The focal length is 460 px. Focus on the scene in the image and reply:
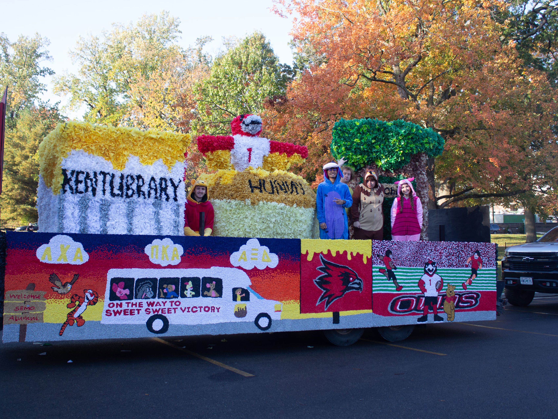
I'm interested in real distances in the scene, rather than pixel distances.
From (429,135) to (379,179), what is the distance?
109 cm

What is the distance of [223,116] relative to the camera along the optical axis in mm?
19009

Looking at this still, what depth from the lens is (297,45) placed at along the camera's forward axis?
1762 cm

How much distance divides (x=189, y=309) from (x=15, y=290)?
5.16 ft

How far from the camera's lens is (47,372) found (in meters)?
4.17

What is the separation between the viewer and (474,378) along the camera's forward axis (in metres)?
4.40

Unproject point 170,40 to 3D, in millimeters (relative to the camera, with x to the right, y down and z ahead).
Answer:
(-8519, -13229, 35730)

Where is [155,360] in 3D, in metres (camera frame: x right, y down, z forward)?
(-1.28, 1.57, 4.75)

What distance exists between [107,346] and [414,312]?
3.80 m

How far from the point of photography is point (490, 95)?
42.6 feet

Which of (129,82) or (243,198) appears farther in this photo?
(129,82)

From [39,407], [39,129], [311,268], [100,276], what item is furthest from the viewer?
[39,129]

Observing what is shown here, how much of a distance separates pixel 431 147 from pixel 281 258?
3641 mm

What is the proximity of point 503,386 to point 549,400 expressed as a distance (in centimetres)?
40

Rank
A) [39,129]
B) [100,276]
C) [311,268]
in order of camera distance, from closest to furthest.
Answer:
[100,276] < [311,268] < [39,129]

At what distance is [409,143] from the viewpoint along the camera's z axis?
711 cm

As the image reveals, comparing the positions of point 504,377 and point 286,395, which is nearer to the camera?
point 286,395

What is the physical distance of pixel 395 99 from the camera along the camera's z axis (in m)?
13.5

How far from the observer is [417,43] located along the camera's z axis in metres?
13.7

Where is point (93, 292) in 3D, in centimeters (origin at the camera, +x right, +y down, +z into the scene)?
(-173, 78, 423)

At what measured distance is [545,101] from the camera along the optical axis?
1536 cm

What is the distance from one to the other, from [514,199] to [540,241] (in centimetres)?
1055

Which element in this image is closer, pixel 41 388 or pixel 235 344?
pixel 41 388
